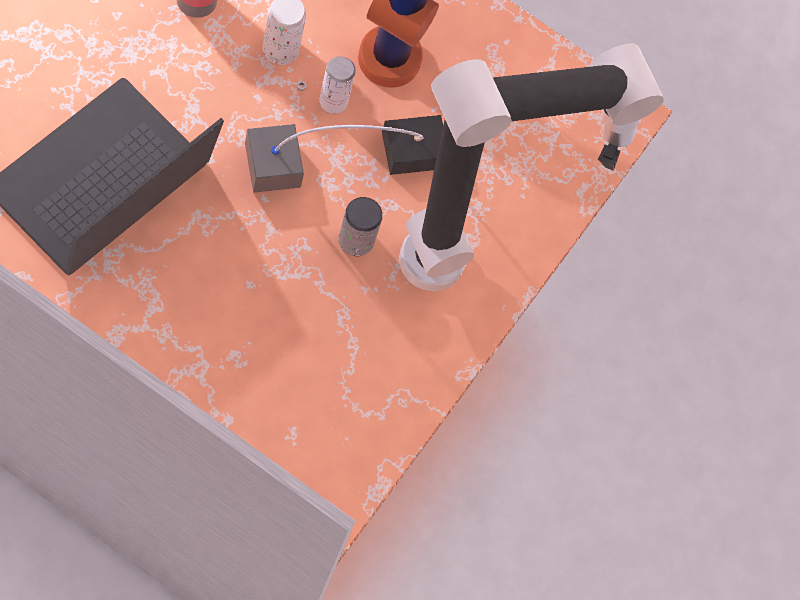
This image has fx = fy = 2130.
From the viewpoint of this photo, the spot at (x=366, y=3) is 13.2 ft away.
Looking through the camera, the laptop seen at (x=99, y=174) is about 12.5 ft away.
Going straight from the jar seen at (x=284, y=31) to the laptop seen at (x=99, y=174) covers 1.4 ft.
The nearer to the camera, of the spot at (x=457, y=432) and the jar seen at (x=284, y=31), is the jar seen at (x=284, y=31).
